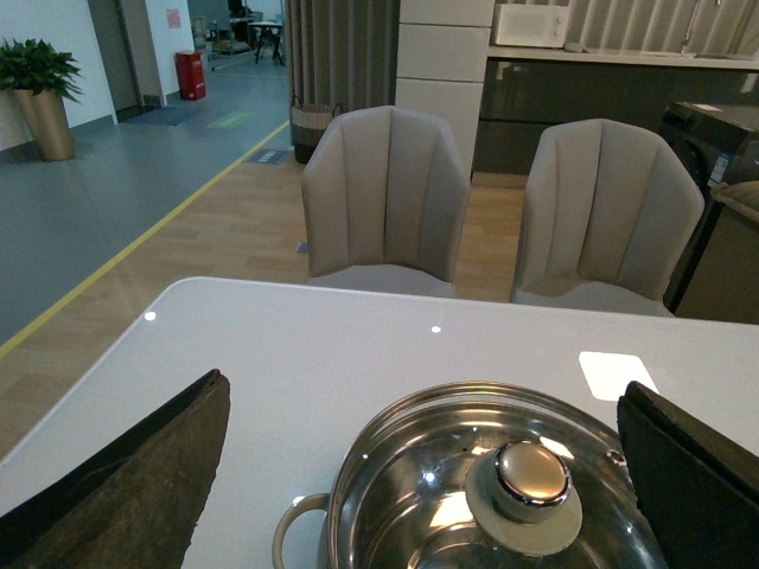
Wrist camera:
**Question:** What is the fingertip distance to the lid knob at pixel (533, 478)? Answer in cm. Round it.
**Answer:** Something like 21 cm.

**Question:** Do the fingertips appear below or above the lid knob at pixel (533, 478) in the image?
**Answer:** The fingertips appear above the lid knob at pixel (533, 478) in the image.

